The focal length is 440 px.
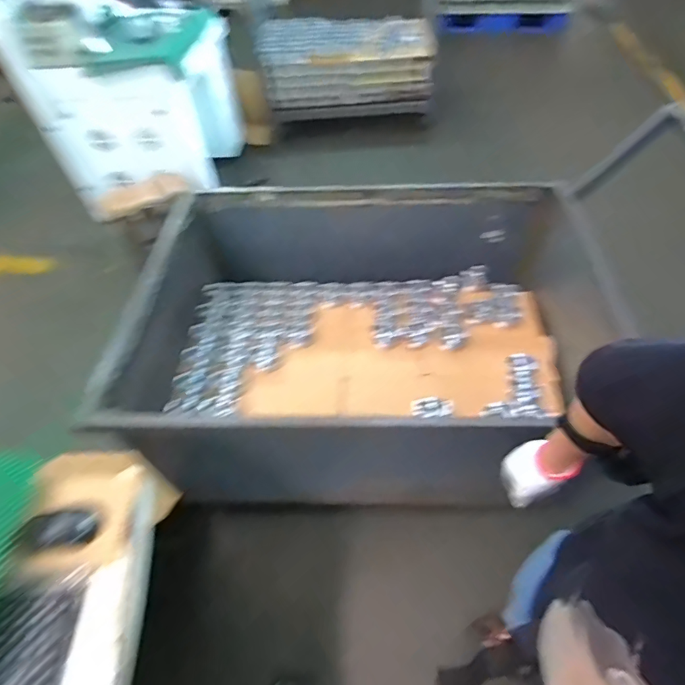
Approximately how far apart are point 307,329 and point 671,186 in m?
1.059

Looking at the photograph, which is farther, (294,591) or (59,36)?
(59,36)

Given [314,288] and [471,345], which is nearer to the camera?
[471,345]

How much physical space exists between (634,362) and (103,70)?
2.241 meters

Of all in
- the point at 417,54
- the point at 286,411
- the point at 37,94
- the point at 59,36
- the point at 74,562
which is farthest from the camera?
the point at 417,54

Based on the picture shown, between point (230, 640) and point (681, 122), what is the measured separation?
179.5 cm

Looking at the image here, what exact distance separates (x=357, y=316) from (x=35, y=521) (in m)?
0.923

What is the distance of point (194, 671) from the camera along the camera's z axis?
4.017ft

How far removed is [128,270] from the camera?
2094mm

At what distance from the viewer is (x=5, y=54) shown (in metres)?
1.779

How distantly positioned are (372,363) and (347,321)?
197 mm

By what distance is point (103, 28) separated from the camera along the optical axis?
1867 millimetres

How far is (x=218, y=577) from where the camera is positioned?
1.375 m

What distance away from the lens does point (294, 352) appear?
1230 millimetres

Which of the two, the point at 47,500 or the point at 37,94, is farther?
the point at 37,94

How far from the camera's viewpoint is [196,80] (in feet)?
6.965

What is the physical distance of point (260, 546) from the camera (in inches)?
49.72

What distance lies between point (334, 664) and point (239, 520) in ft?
1.507

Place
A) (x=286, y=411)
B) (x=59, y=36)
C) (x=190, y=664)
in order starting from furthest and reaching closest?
(x=59, y=36) → (x=190, y=664) → (x=286, y=411)

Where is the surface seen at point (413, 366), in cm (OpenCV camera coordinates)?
(20.3, 6.8, 122.9)

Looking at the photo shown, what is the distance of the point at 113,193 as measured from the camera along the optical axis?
6.614ft

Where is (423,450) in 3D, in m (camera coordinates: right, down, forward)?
(0.195, 0.257, 1.034)

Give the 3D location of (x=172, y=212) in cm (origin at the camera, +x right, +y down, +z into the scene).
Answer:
(-48.9, -37.5, 129.0)
